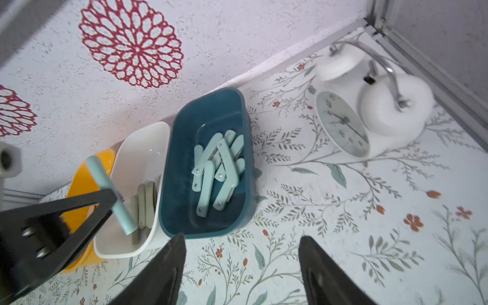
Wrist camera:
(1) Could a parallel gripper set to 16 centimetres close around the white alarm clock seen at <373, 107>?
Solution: yes
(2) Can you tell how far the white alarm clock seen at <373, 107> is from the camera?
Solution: 0.147 metres, roughly.
